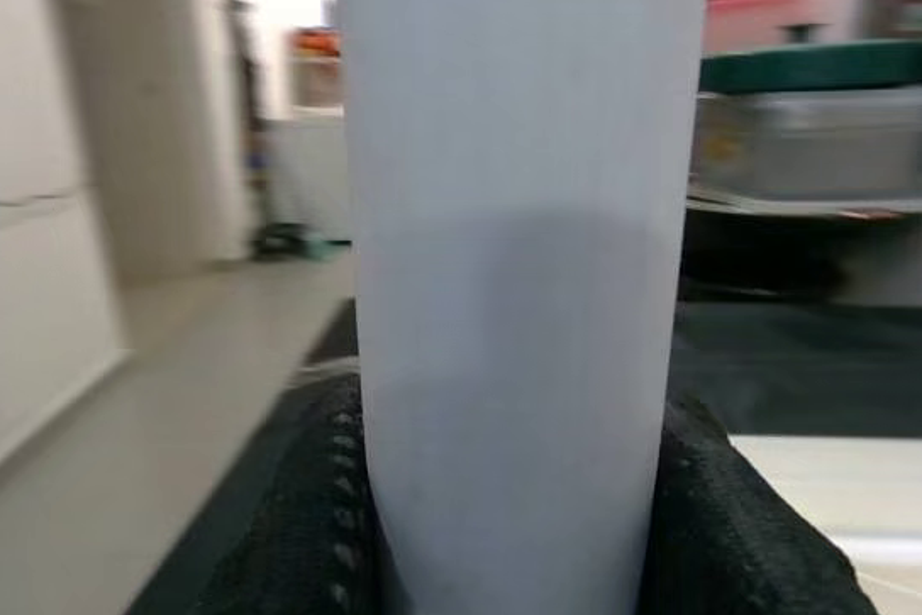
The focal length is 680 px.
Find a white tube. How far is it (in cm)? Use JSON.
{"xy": [521, 100], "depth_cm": 5.6}
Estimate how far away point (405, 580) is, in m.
0.071
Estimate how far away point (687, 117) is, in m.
0.062
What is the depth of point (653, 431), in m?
0.068
